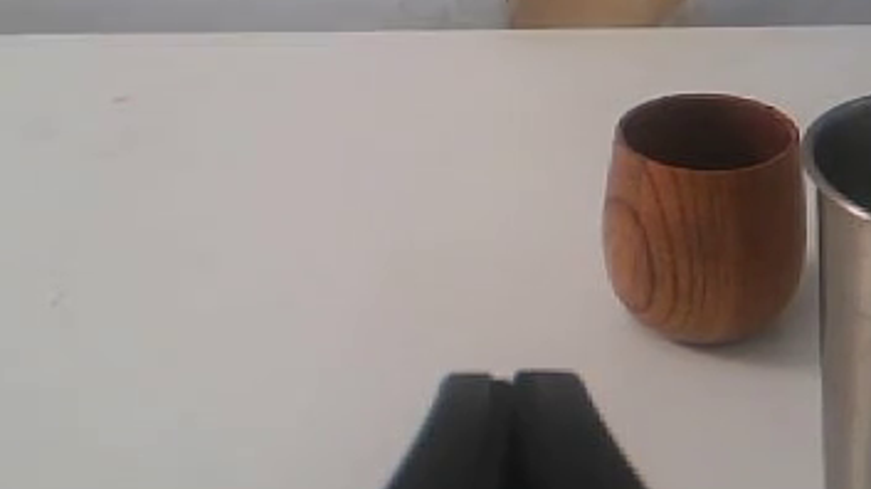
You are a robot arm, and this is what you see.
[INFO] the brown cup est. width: 6.8 centimetres
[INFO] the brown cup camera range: 40.4 centimetres
